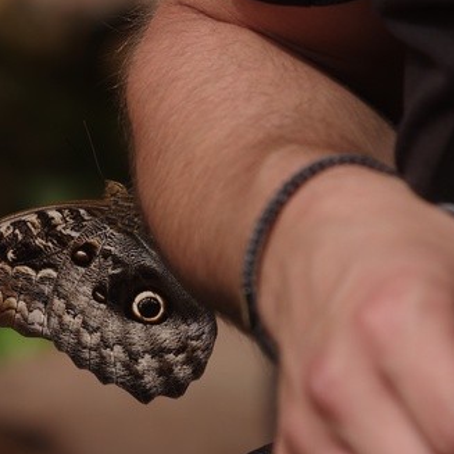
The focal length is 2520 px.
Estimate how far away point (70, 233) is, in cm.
82.2
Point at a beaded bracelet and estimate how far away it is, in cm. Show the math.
Position in the image: (268, 227)
Opposite edges: (246, 325), (329, 154)
Size in pixels = √((329 - 246)² + (325 - 154)²) = 190 px
True size ≈ 5.1 cm
Depth = focal length · true size / size in pixels = 2520 · 5.1 / 190 = 67.6 cm
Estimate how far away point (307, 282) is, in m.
0.631
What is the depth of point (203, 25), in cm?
83.4
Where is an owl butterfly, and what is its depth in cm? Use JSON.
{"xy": [85, 293], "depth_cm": 81.6}
